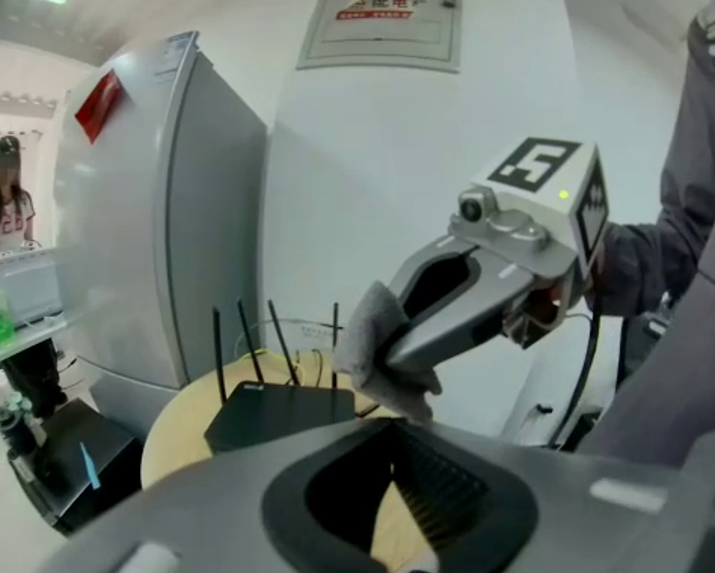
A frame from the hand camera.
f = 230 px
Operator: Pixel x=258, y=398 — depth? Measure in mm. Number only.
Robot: 395
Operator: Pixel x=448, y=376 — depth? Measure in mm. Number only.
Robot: 650
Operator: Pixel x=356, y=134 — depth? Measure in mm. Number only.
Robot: 580
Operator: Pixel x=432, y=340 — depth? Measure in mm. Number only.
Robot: 115
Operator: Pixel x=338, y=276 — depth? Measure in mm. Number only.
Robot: 668
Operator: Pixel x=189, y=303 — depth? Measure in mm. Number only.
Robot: 539
